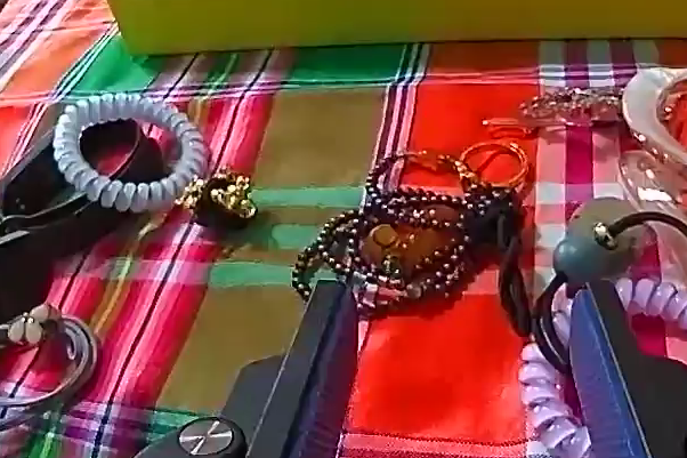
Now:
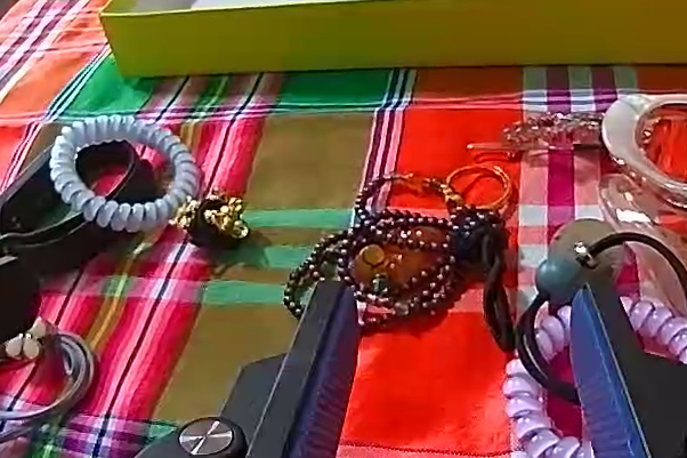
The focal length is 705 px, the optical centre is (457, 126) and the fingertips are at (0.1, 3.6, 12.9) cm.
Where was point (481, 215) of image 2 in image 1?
[496, 193]
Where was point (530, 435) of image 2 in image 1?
[546, 424]
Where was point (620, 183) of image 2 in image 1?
[641, 160]
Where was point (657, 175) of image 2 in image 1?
[680, 152]
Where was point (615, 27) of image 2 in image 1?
[635, 1]
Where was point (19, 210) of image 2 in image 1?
[24, 191]
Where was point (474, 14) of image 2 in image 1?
out of view
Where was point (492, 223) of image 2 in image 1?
[508, 201]
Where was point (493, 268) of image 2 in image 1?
[509, 249]
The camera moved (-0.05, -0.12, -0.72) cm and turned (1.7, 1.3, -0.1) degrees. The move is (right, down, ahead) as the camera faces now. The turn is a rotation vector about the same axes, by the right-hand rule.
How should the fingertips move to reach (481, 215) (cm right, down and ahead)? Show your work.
In image 1: (496, 193)
Lens distortion: small
Corrected for the turn = (496, 193) rotated by (-1.7, -1.3, 0.1) degrees = (480, 214)
Parallax in x = 480 − 481 = -1 px, too small to triangulate
Depth ≈ 20.0 cm
Right of the camera = (x − centre x) × depth ÷ focal length = (481 − 457) × 20.0 ÷ 705 = 0.7 cm
Down from the camera = (y − centre y) × depth ÷ focal length = (215 − 126) × 20.0 ÷ 705 = 2.5 cm
Offset = (right, down, depth) − fingertips = (0.7, 2.5, 20.0) − (0.1, 3.6, 12.9) = (0.6, -1.1, 7.1) cm
If I closed now, would that point be between the fingertips? no
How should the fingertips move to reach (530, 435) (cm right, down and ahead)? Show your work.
In image 1: (546, 424)
Lens distortion: too large to triangulate
Depth ≈ 14.6 cm
Right of the camera ≈ 1.6 cm
Down from the camera ≈ 6.9 cm
Offset = (right, down, depth) − fingertips = (1.6, 6.9, 14.6) − (0.1, 3.6, 12.9) = (1.5, 3.3, 1.7) cm
If I closed now, would that point be between the fingertips? no
